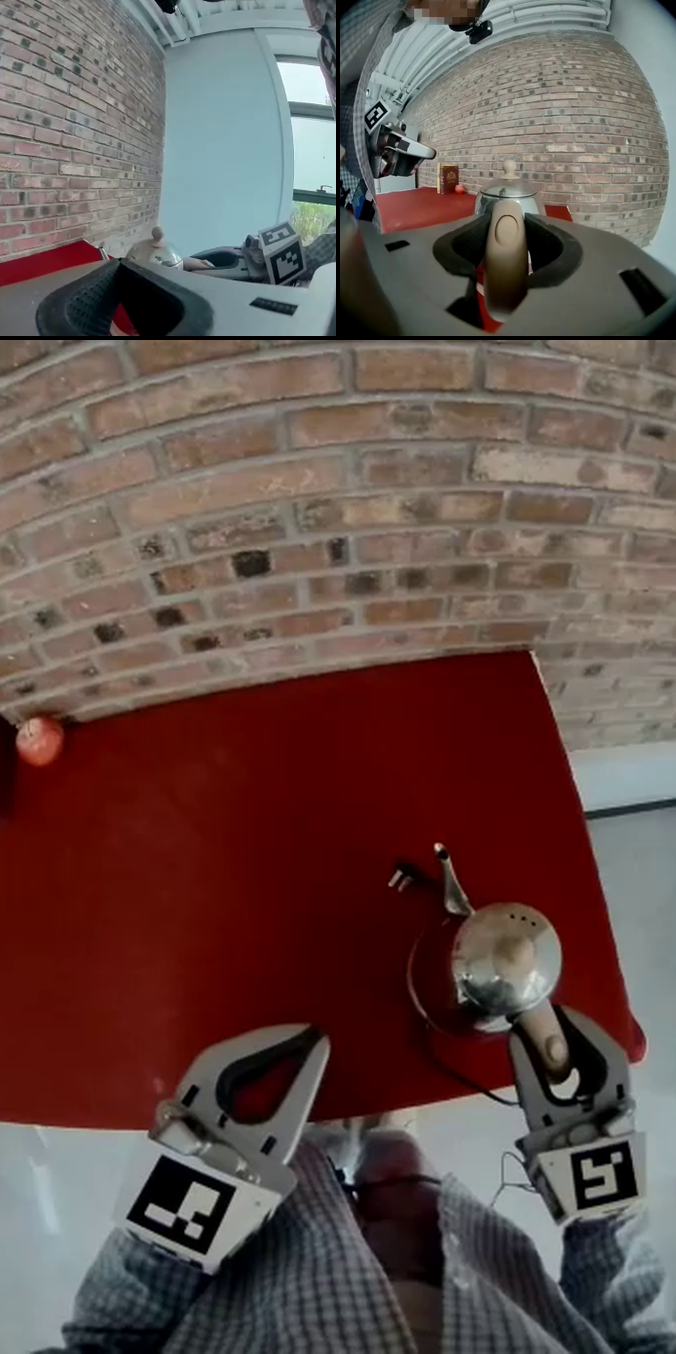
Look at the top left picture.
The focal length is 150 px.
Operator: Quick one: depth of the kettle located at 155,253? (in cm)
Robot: 22.4
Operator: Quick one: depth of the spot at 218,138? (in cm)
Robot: 135.1
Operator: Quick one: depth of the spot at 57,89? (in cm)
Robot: 44.2
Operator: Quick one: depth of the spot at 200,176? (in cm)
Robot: 137.3
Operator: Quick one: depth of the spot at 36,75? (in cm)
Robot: 35.5
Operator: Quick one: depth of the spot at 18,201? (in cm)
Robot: 30.1
